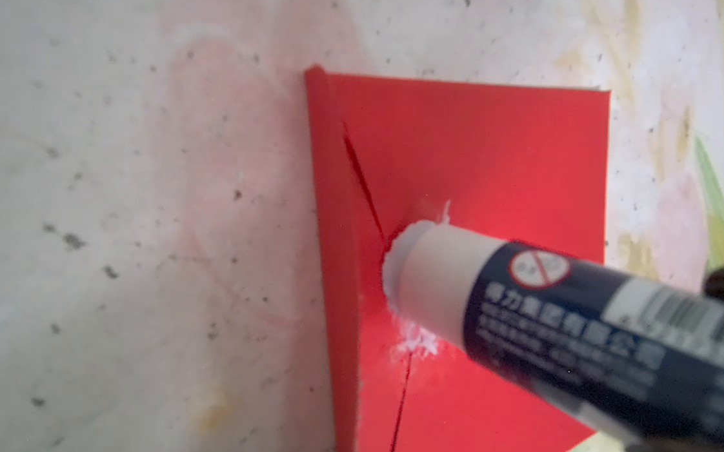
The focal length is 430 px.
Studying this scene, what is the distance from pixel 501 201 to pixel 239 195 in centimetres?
7.3

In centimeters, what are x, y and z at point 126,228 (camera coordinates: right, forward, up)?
(-3.9, 7.0, -0.1)

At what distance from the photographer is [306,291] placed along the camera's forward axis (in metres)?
0.09

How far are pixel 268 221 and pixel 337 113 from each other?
2.4 cm

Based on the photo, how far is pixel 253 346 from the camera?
83mm

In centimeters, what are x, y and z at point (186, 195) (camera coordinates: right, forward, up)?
(-3.1, 7.6, 0.5)

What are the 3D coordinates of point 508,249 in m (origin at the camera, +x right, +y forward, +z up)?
(0.028, 0.085, -0.004)

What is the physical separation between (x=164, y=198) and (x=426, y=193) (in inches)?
2.32

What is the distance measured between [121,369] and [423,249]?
61mm

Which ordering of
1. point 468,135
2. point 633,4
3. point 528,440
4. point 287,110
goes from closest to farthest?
point 287,110
point 468,135
point 528,440
point 633,4

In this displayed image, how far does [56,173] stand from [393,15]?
0.242ft

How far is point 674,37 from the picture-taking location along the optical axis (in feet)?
0.58

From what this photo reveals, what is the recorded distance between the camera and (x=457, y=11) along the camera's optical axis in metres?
0.11

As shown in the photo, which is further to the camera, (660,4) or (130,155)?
(660,4)

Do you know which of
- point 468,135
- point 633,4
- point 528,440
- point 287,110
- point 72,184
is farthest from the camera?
point 633,4

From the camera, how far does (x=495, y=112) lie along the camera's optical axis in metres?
0.12

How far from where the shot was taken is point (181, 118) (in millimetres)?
75

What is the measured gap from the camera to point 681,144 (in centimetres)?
18.7

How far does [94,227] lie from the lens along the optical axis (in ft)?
0.22

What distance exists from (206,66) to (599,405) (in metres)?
0.08

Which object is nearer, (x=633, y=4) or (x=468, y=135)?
(x=468, y=135)

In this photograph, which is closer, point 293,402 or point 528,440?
point 293,402

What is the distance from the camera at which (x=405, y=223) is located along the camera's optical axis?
0.10 m
